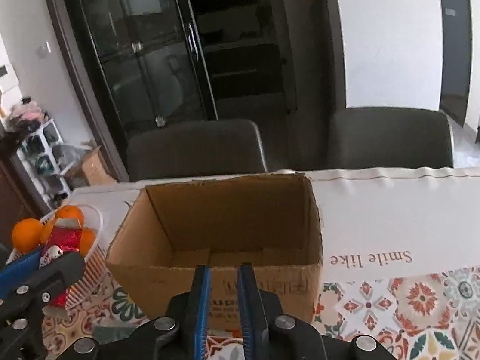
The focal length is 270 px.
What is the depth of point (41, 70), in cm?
132.8
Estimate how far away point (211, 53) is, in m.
2.842
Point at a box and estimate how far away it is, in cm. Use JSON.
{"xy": [219, 238], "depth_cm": 42.1}
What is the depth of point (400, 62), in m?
0.977
